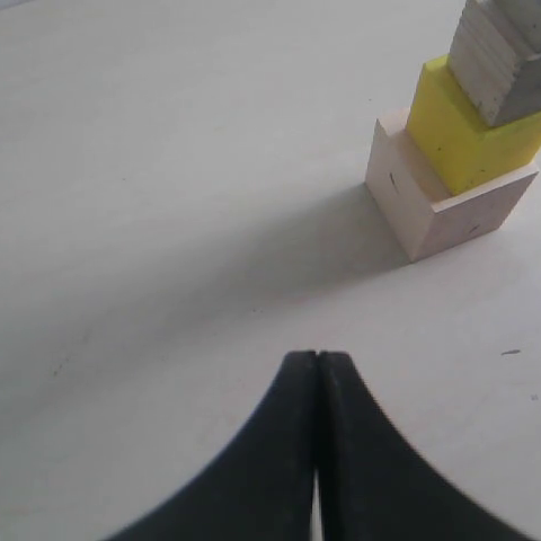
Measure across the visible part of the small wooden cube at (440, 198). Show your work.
True size: about 10.8 cm
Edges: (368, 167), (500, 224)
Size in pixels = sqrt((500 - 368)^2 + (224 - 167)^2) = 144 px
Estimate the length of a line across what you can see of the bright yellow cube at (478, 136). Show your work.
True size: about 8.2 cm
Edges: (411, 110), (533, 157)
Size in pixels = sqrt((533 - 411)^2 + (157 - 110)^2) = 131 px
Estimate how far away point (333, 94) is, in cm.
48.7
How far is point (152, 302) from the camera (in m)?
0.396
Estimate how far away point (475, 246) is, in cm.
42.4
